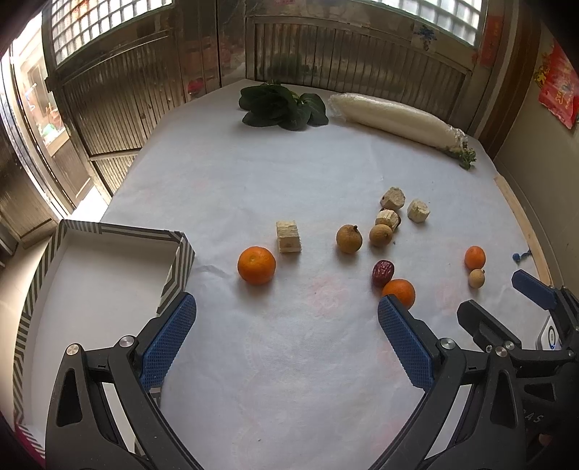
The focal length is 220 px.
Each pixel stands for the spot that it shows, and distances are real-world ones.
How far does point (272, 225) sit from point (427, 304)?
0.621ft

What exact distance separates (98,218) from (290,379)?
1.78m

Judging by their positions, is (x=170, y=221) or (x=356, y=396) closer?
(x=356, y=396)

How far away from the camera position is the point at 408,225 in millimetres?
253

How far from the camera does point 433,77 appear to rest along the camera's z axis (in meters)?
0.40

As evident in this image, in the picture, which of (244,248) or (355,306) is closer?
(355,306)

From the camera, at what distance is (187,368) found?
0.15 meters

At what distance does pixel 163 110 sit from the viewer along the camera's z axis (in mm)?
565

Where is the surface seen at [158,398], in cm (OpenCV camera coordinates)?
(-10.9, 13.8, 12.8)

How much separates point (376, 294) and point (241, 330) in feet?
0.43

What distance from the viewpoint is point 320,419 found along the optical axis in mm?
133

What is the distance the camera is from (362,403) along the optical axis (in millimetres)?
140

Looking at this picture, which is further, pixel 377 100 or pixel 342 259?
pixel 377 100

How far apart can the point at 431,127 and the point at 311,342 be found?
1.445 feet

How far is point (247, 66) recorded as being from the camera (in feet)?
1.50

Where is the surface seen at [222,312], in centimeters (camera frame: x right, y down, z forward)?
(-5.8, 6.8, 18.4)

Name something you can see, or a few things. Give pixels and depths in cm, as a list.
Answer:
- orange (256, 265): 18.5 cm
- striped box (109, 231): 19.6 cm

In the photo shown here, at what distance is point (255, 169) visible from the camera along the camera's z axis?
0.972ft
